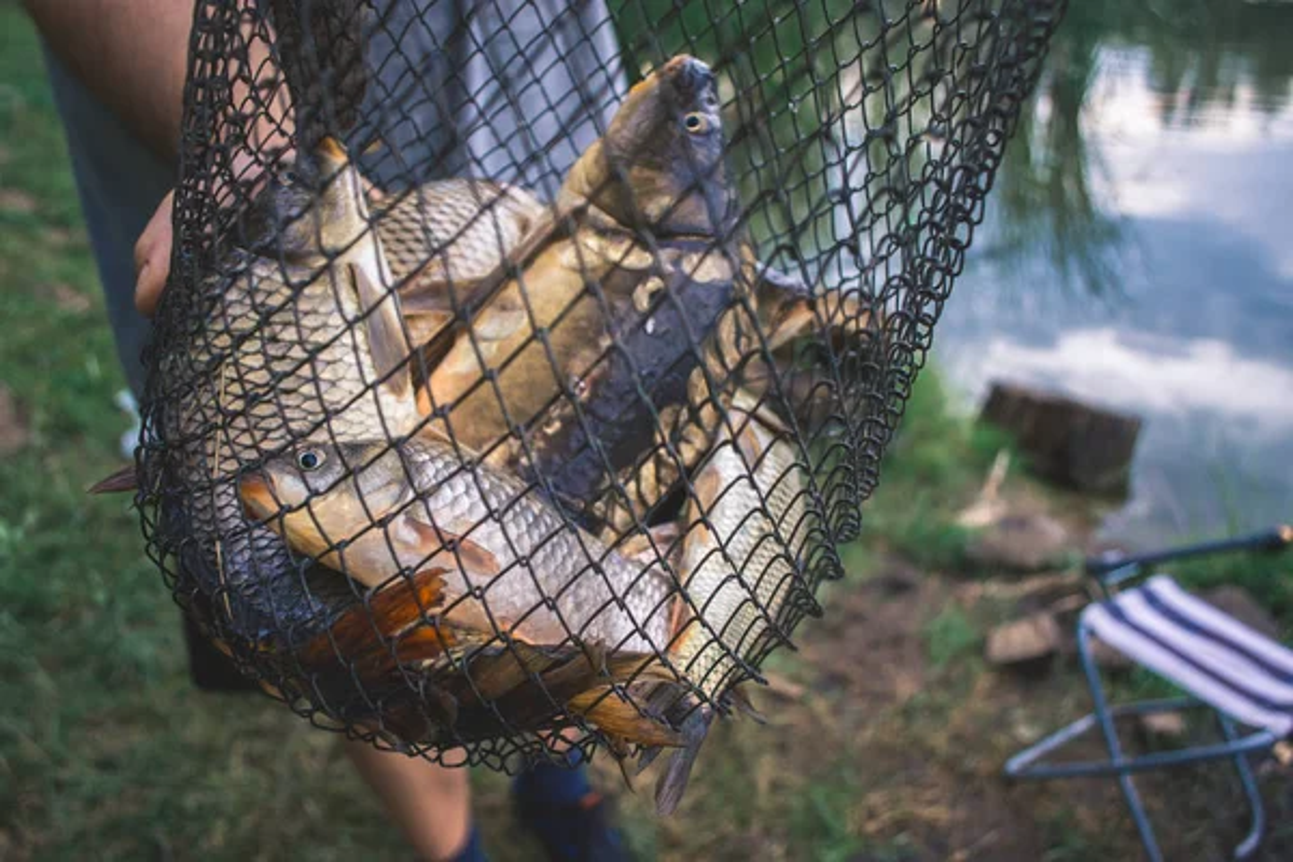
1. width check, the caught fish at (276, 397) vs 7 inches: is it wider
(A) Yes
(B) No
B
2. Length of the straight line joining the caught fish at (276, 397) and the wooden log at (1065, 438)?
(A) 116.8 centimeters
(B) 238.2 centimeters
B
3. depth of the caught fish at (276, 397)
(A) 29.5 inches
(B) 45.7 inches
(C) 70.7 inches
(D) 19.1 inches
A
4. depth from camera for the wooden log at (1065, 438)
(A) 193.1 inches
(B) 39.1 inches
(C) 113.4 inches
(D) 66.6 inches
C
